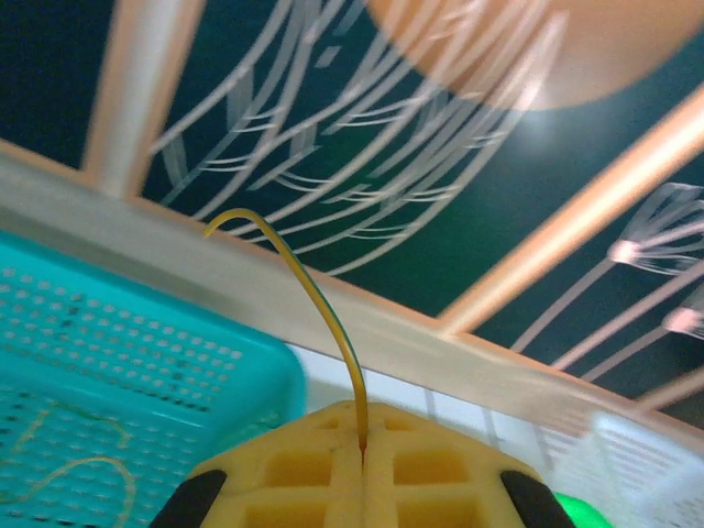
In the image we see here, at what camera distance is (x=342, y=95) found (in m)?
0.294

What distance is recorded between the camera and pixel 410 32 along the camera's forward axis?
0.878ft

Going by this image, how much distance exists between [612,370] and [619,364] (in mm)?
12

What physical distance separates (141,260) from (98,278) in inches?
4.18

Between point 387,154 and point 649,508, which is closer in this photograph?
point 387,154

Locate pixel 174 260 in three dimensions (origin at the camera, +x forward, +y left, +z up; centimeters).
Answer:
(39.5, 16.0, 0.6)

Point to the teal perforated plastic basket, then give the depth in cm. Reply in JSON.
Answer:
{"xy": [166, 352], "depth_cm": 32.6}

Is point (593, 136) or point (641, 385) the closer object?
point (593, 136)

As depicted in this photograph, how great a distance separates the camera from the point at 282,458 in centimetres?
7.1

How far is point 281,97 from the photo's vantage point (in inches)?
11.59

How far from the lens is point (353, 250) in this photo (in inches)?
15.39

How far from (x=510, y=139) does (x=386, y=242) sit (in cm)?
13.1

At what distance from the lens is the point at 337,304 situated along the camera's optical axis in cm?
43.9

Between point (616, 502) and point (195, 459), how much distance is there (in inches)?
16.62

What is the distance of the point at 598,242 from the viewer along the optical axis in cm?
39.0

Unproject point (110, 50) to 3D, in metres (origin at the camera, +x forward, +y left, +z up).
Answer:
(0.272, 0.151, 0.137)

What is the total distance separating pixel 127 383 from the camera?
343mm

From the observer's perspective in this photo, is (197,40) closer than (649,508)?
Yes
